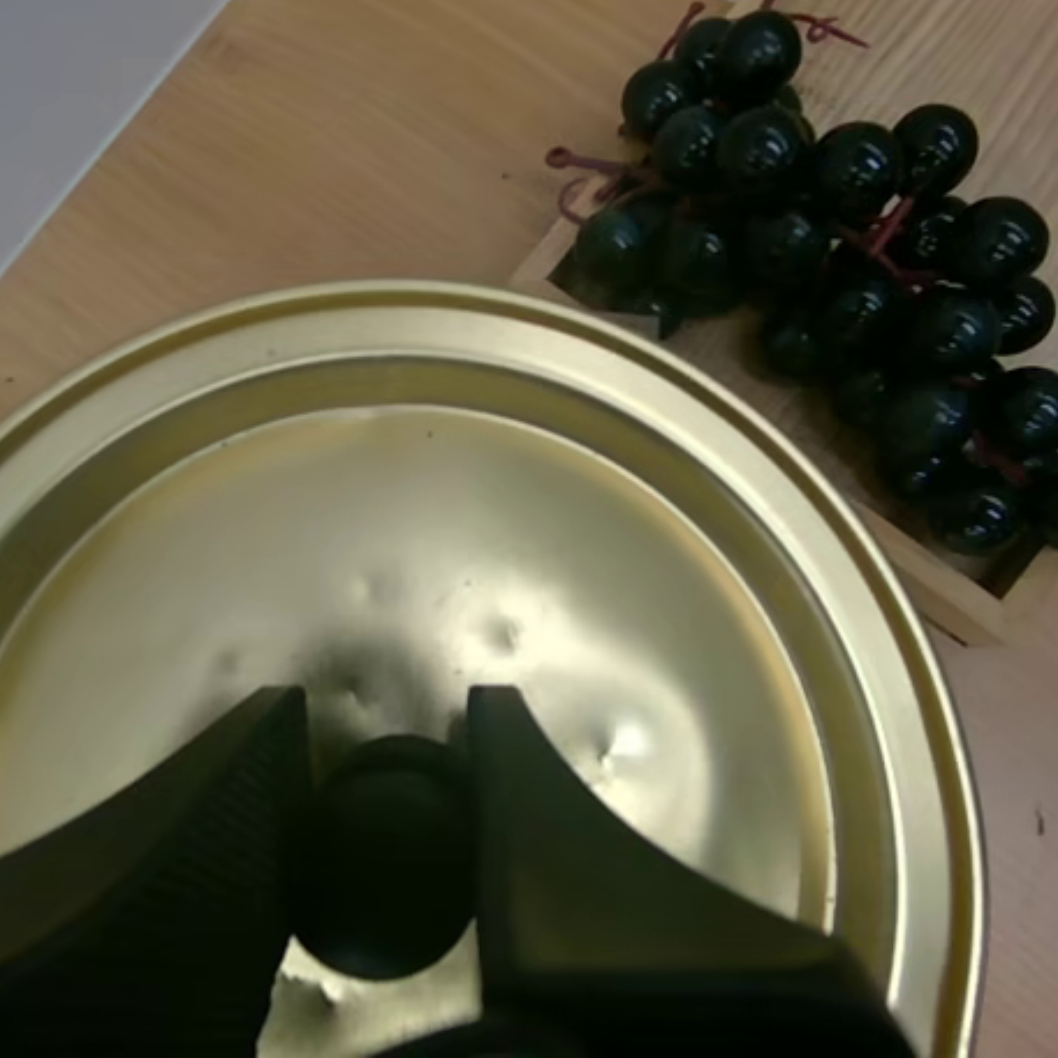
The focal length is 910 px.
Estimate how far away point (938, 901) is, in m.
0.127
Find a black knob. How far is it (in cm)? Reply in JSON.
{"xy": [385, 850], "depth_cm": 11.5}
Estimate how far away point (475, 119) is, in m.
0.289
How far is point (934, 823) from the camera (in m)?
0.129
